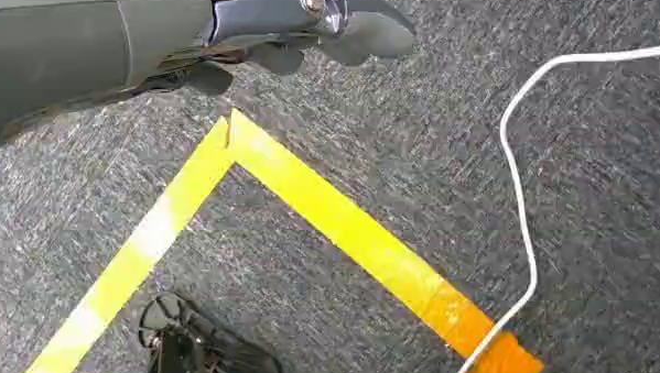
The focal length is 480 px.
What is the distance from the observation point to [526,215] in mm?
695

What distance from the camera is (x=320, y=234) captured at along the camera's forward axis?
0.718 m

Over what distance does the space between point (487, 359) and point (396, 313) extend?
0.141 m

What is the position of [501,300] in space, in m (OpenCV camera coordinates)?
(0.239, 0.161, 0.696)

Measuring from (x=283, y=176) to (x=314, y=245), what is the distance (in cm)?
11.4

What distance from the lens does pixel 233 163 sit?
72.9 centimetres

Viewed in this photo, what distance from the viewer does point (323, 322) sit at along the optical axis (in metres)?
0.716

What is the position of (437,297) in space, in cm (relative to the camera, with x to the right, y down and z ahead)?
(15.3, 16.0, 70.3)

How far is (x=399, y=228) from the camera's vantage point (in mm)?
709

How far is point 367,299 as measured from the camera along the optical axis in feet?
2.333

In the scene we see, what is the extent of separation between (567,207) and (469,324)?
0.689ft

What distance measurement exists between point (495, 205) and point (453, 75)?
19.3cm

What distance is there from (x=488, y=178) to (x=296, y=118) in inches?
11.33

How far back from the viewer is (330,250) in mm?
716

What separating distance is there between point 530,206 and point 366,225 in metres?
0.227

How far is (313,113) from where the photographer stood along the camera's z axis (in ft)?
2.368

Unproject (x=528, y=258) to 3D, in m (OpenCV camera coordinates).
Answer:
(0.273, 0.100, 0.694)

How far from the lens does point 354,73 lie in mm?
716
